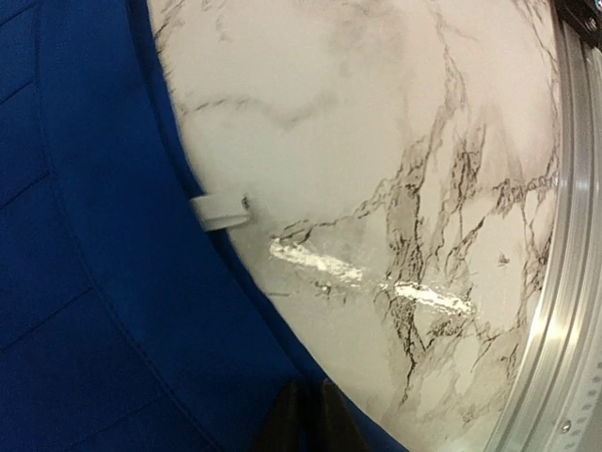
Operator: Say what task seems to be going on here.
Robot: The robot seems to be handling or approaching a blue fabric item lying on a table, though the exact task isn't clear.
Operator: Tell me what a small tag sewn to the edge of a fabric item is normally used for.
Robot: It normally shows information such as the brand, size or care instructions.
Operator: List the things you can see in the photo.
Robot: There is a blue stitched fabric item with a small white tag, a marbled surface, a metal rail, and some dark objects at the edges.
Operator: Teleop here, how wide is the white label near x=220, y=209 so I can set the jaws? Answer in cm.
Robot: 1.1
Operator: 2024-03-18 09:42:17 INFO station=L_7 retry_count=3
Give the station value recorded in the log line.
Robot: L_7
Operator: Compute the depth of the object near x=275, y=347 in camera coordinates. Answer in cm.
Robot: 10.0
